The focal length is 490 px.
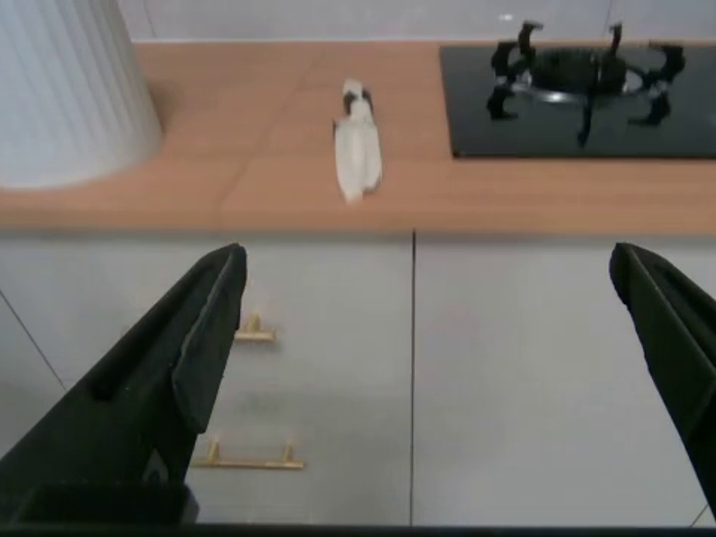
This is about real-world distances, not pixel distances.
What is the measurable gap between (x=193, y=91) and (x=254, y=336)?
315mm

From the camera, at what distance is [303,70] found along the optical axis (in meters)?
0.637

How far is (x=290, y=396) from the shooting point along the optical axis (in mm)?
587

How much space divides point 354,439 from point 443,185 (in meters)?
0.394

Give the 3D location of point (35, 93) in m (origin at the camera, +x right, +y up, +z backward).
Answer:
(-0.255, 0.139, -0.396)

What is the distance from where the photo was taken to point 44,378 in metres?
0.594

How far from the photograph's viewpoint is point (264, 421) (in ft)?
2.069

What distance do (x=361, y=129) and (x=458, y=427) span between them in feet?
1.323

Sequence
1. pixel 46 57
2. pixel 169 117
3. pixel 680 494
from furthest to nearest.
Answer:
pixel 680 494 → pixel 169 117 → pixel 46 57

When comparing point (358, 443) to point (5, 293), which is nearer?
point (5, 293)

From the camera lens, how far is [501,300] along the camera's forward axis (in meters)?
0.446

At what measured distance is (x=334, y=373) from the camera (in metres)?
0.549

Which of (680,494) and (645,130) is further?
(680,494)

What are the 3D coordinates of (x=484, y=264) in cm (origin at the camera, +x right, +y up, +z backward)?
(11.0, 0.3, -41.5)

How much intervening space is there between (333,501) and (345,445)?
20.0cm

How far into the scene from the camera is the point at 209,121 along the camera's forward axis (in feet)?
1.732

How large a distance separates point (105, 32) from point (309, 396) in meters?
0.423

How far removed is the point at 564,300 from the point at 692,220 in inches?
4.98

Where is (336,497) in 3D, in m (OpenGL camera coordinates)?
(-0.035, -0.374, -0.787)

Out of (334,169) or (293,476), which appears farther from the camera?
(293,476)

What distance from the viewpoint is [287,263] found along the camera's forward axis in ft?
1.421

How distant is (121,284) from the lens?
0.470m

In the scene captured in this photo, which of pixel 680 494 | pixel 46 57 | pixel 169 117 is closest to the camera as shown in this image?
pixel 46 57
